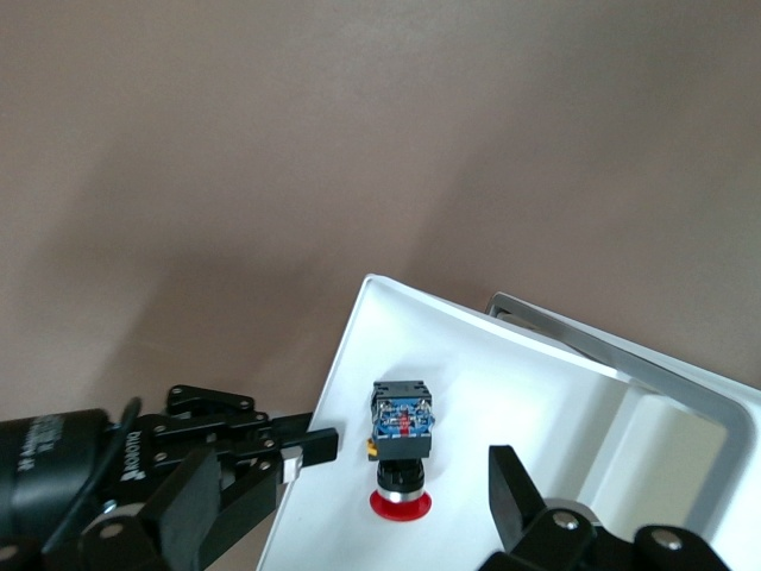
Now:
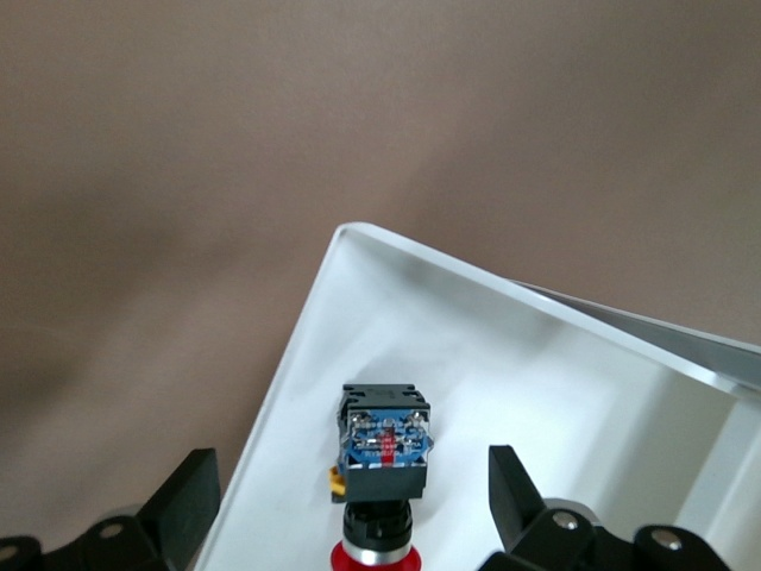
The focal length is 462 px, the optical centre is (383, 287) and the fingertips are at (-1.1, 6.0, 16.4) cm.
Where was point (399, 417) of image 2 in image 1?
[411, 404]
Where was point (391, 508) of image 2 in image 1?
[409, 464]
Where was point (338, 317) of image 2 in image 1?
[368, 336]
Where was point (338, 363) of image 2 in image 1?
[370, 367]
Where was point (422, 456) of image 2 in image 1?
[428, 429]
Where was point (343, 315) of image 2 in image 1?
[372, 335]
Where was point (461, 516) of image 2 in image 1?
[459, 473]
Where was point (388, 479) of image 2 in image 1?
[405, 445]
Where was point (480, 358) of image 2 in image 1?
[471, 363]
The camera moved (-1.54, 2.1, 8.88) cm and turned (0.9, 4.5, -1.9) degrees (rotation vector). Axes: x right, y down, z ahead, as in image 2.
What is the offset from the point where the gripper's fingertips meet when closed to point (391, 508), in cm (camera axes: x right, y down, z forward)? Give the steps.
Match in image 1: (409, 464)
Lens distortion: small
With the camera's turn undone = (409, 464) rotated by (-0.9, -4.5, 1.9) degrees = (367, 472)
Parallax in y = 472 - 508 = -36 px
Pixels from centre = 472 - 287 = 185 px
Depth = (focal length × move down - pixels from centre × move ahead) / parallax = (462 × 2.1 - 185 × 8.88) / (-36) = (970.2 - 1642.8) / (-36) = -672.6 / (-36) = 18.7 cm
Right of the camera = (x - centre x) × depth / focal length = (391 - 383) × 18.7 / 462 = 0.3 cm
Down from the camera = (y - centre y) × depth / focal length = (508 - 287) × 18.7 / 462 = 8.9 cm
From the fingertips = (right, down, depth) - fingertips = (0.3, 8.9, 18.7) - (-1.1, 6.0, 16.4) = (1.4, 2.9, 2.3) cm
Would the fingertips close on that exact spot? no
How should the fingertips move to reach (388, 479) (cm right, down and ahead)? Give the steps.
Match in image 1: (405, 445)
Lens distortion: small
With the camera's turn undone = (405, 445) rotated by (-0.9, -4.5, 1.9) degrees = (363, 453)
Parallax in y = 453 - 479 = -26 px
Pixels from centre = 453 - 287 = 166 px
Depth = (focal length × move down - pixels from centre × move ahead) / parallax = (462 × 2.1 - 166 × 8.88) / (-26) = (970.2 - 1474.08) / (-26) = -503.88 / (-26) = 19.4 cm
Right of the camera = (x - centre x) × depth / focal length = (388 - 383) × 19.4 / 462 = 0.2 cm
Down from the camera = (y - centre y) × depth / focal length = (479 - 287) × 19.4 / 462 = 8.1 cm
From the fingertips = (right, down, depth) - fingertips = (0.2, 8.1, 19.4) - (-1.1, 6.0, 16.4) = (1.3, 2.1, 3.0) cm
Would the fingertips close on that exact spot? no
